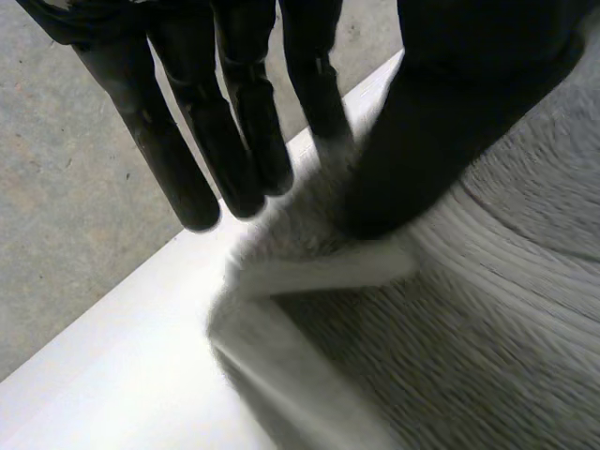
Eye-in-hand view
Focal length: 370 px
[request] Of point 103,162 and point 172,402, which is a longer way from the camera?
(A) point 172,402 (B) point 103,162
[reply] (B)
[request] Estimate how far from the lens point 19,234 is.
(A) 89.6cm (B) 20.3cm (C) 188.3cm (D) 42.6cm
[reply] (D)
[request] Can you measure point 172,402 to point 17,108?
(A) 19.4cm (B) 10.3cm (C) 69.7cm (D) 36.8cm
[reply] (D)
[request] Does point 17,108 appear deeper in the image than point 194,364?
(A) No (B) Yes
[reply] (B)
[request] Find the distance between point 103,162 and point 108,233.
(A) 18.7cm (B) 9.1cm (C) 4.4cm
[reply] (B)
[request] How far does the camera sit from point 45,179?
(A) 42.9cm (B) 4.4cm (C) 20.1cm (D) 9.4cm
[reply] (A)
